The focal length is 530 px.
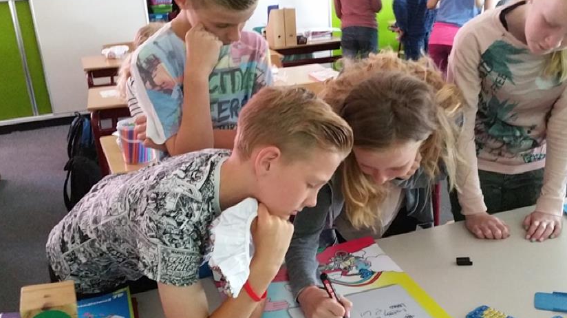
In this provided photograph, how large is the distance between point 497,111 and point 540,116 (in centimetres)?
10

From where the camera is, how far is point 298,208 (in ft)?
2.42

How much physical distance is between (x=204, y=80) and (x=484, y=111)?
2.14 feet

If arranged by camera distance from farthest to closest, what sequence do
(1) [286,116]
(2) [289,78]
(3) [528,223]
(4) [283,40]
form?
(2) [289,78]
(4) [283,40]
(3) [528,223]
(1) [286,116]

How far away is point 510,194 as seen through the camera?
1.31 metres

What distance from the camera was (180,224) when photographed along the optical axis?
0.70 metres

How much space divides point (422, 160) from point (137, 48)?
58 cm

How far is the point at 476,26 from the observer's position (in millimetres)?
1122

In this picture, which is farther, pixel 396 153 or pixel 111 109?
pixel 111 109

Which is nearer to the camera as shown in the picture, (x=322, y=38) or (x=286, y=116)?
(x=286, y=116)

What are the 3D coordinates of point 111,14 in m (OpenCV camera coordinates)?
(-0.27, -0.23, 0.85)

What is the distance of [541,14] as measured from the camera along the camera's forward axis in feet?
3.13

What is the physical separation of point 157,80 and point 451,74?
62cm

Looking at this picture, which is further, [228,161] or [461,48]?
[461,48]

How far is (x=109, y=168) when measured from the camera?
5.61 ft

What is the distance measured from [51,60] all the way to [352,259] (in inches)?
35.9

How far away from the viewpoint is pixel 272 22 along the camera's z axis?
96 cm

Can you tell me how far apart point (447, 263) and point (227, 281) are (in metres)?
0.47

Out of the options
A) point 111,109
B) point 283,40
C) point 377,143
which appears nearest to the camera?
point 377,143

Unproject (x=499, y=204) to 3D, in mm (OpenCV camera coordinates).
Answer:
(535, 112, 1304)

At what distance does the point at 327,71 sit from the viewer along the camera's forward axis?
2343 millimetres

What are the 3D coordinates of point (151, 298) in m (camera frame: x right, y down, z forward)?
(-0.22, 0.23, 0.89)

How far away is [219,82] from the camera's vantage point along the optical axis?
3.19ft
